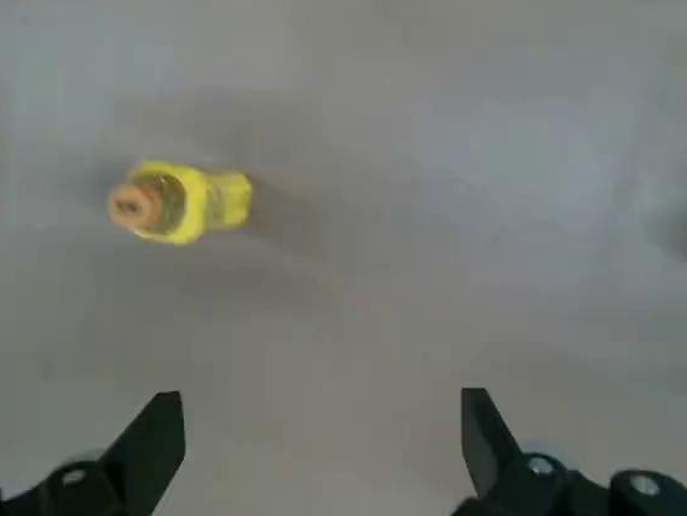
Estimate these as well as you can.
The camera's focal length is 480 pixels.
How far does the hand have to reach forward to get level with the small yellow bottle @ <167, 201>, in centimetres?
Estimated 18.6 centimetres.
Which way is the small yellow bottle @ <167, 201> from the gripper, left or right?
Left for the small yellow bottle @ <167, 201>.
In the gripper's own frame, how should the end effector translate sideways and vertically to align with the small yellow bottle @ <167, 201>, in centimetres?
Move 12.3 centimetres to the left and 5.0 centimetres up.
